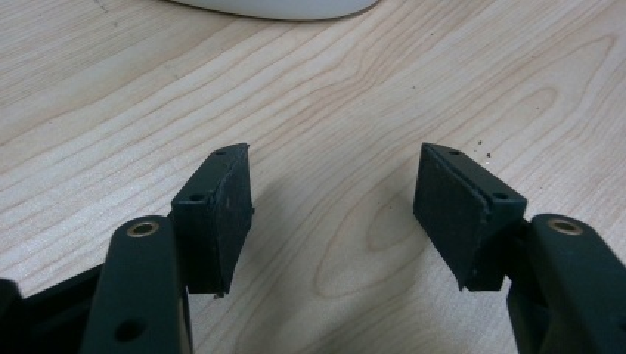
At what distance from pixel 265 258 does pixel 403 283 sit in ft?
0.143

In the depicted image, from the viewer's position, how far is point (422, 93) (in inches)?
5.15

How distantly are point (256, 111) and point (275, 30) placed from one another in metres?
0.046

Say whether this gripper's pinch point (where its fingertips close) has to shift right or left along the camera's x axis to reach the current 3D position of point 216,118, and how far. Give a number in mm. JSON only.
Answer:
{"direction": "left", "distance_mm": 42}

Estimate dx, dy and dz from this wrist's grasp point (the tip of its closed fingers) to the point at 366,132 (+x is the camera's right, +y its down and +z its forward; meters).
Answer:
(0.016, -0.013, 0.015)

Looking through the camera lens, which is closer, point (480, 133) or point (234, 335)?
point (234, 335)

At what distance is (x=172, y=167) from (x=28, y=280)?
53 mm

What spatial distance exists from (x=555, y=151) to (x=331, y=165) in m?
0.085

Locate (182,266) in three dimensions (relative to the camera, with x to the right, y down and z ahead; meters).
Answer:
(-0.027, 0.018, 0.066)

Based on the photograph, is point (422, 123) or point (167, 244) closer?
point (167, 244)

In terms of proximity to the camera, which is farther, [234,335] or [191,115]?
[191,115]

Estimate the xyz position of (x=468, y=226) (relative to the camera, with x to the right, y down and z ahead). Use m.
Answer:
(0.034, 0.011, 0.071)

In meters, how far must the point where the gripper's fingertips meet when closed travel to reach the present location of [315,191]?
0.011

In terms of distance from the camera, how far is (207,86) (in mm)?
131

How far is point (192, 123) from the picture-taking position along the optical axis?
0.403ft

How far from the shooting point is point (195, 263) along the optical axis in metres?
0.071

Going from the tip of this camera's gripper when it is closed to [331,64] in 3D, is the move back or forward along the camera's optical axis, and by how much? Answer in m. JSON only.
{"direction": "forward", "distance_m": 0.029}

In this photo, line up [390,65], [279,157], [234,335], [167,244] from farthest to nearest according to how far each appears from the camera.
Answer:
1. [390,65]
2. [279,157]
3. [234,335]
4. [167,244]

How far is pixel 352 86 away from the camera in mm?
132

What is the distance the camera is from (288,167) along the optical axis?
0.378ft

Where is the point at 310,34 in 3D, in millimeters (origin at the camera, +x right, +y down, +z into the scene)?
(-1, -65, 144)

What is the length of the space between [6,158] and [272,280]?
4.19 inches

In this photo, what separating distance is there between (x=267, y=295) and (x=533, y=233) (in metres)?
0.070

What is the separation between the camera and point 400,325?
0.092 meters

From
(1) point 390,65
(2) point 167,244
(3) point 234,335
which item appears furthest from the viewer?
(1) point 390,65

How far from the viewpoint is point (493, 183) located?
0.228 feet

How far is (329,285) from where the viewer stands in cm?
9.7
